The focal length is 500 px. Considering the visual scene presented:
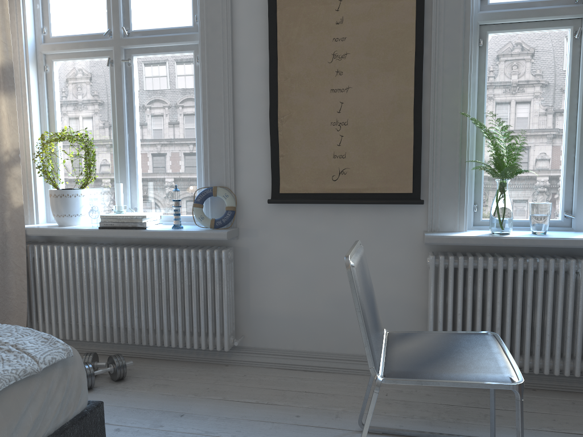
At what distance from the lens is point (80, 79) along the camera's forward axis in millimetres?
2975

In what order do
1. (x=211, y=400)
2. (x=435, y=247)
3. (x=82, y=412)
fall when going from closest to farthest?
(x=82, y=412)
(x=211, y=400)
(x=435, y=247)

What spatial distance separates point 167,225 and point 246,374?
3.09 ft

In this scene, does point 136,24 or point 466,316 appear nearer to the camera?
point 466,316

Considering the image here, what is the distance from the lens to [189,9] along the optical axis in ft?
9.14

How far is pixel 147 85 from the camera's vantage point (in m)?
2.89

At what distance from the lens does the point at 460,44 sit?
7.77ft

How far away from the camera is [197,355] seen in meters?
2.82

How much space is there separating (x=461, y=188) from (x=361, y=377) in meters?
1.07

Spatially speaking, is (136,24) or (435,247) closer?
(435,247)

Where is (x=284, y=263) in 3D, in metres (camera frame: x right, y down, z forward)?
(-0.04, 0.19, 2.70)

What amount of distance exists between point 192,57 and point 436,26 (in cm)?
131

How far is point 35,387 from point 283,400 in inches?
48.5

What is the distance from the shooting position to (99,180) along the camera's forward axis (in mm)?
3020

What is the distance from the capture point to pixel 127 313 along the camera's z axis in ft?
9.10

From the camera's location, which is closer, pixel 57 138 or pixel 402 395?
pixel 402 395

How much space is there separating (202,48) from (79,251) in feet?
4.27

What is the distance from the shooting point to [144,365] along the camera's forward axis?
2766mm

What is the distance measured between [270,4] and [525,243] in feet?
5.49

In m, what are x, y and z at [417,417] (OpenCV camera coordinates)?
(0.54, 0.81, 2.16)

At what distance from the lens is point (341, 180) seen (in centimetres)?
255

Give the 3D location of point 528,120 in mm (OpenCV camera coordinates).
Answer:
(1161, -524, 2472)

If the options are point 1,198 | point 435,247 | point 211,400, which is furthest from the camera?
point 1,198
